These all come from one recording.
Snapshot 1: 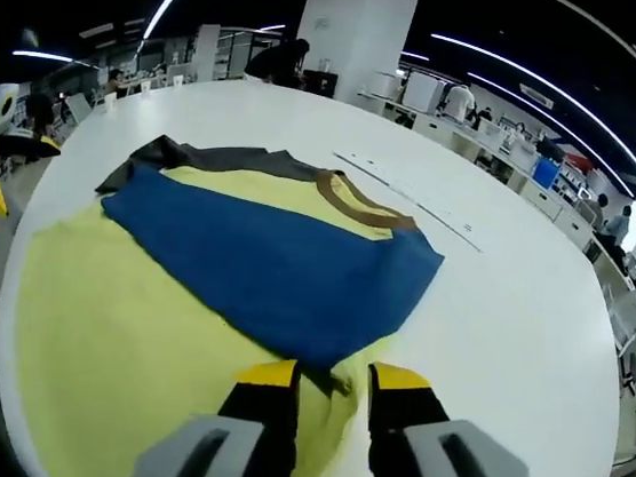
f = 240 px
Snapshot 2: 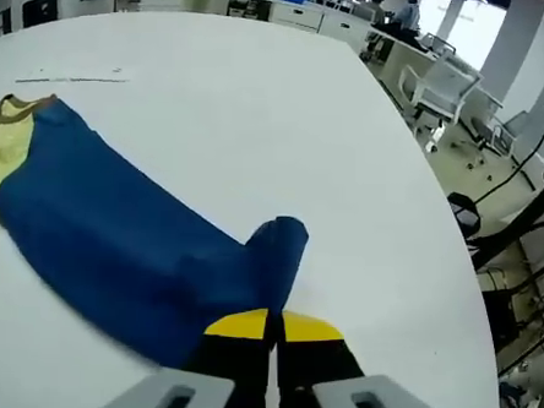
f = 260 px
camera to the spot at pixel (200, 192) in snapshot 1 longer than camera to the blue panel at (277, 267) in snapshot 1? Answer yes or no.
yes

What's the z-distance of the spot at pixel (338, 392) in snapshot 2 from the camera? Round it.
The spot at pixel (338, 392) in snapshot 2 lies at roughly 5 cm from the camera.

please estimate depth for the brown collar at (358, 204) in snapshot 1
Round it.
The range from the camera to the brown collar at (358, 204) in snapshot 1 is 28 cm.

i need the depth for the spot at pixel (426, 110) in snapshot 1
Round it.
In camera coordinates, the spot at pixel (426, 110) in snapshot 1 has a depth of 190 cm.

